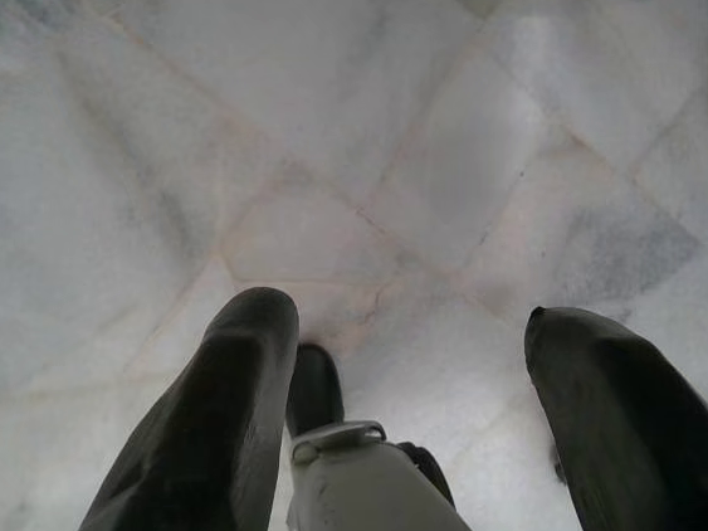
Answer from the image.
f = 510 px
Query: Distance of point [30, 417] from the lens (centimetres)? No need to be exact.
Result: Around 58 cm
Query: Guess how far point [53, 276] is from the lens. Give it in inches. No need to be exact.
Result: Around 23 in
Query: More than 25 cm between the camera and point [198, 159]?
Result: Yep
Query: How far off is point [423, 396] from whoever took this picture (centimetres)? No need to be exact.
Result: Around 62 cm
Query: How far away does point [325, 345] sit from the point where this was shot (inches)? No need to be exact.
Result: Around 24 in
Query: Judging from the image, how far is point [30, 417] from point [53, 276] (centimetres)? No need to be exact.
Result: Around 16 cm
